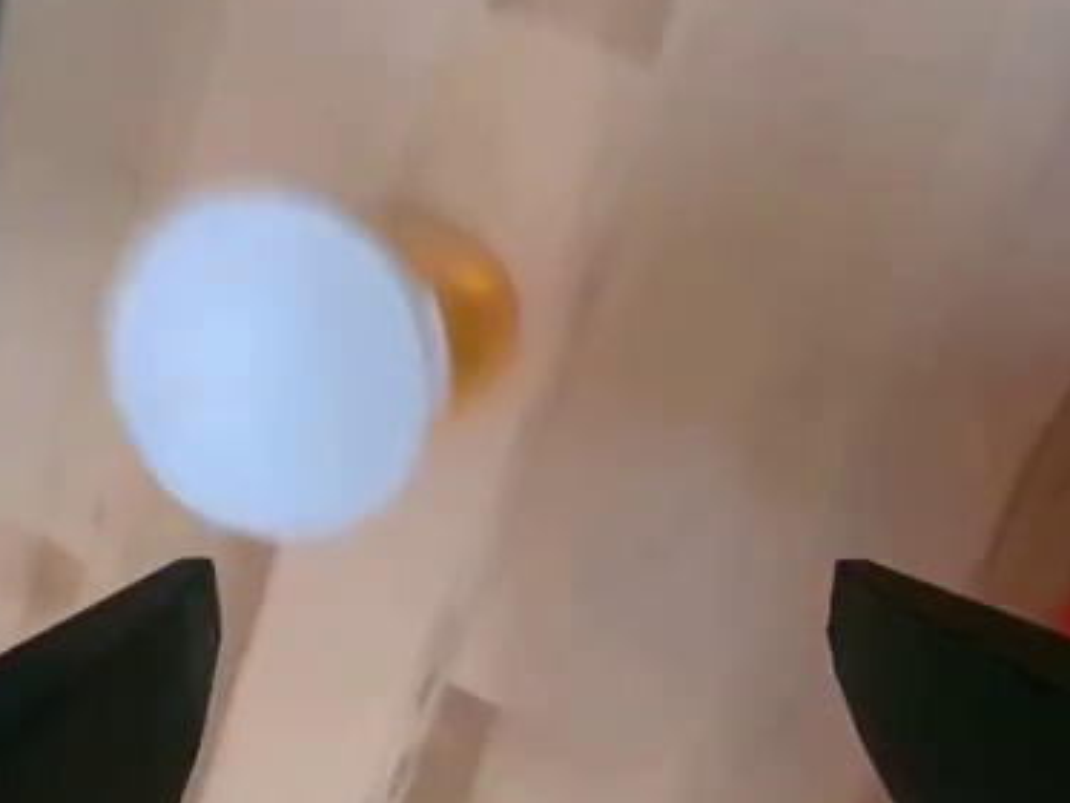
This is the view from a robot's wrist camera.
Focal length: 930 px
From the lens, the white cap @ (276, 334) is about 11.7 cm away.
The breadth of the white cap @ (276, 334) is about 4.4 cm.
